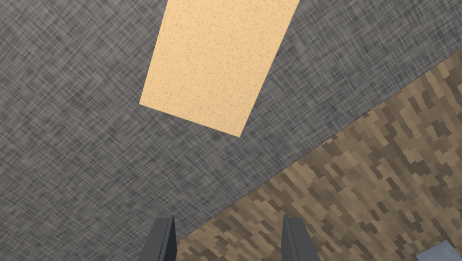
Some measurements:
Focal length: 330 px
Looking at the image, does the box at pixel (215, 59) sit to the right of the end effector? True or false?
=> false
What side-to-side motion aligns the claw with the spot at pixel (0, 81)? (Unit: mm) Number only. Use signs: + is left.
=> 285
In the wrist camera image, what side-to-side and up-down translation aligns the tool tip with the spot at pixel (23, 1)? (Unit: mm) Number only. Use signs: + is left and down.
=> (232, -40)
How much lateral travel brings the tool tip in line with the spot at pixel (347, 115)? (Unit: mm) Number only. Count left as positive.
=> -160
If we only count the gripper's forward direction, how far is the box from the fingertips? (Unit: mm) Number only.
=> 262
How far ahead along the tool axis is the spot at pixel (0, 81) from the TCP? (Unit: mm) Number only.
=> 327
